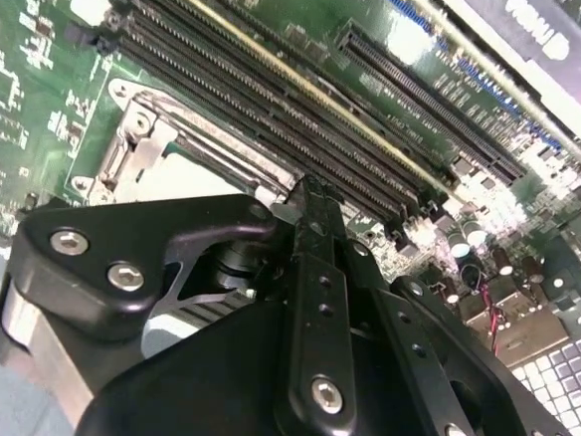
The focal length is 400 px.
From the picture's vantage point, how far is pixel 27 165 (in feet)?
0.595

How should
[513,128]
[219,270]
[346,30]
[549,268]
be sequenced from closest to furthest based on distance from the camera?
[219,270]
[346,30]
[513,128]
[549,268]

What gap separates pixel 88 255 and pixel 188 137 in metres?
0.100

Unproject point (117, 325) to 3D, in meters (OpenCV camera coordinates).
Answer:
(-0.029, 0.018, 0.066)

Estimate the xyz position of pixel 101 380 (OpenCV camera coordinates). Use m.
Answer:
(-0.030, 0.026, 0.061)

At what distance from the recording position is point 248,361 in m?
0.070

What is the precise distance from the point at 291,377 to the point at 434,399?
0.027m

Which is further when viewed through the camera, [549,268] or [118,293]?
[549,268]

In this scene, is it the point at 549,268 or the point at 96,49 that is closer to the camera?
the point at 96,49

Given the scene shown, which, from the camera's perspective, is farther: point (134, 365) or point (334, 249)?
point (334, 249)

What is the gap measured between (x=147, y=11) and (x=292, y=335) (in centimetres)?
12.1

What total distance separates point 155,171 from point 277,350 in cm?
11.8

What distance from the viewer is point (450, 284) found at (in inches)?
7.77

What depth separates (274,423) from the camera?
2.40 inches

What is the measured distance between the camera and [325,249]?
0.360 ft

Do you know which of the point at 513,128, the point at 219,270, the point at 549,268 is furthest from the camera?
the point at 549,268

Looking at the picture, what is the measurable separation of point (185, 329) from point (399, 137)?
171 millimetres

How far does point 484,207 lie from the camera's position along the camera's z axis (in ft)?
0.573

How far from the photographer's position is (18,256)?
0.066 metres

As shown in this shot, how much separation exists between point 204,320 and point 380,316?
16.5 cm

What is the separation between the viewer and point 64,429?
175 millimetres

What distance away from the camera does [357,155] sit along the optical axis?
16.3 centimetres

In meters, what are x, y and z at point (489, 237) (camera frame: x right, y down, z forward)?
(0.094, 0.009, 0.185)
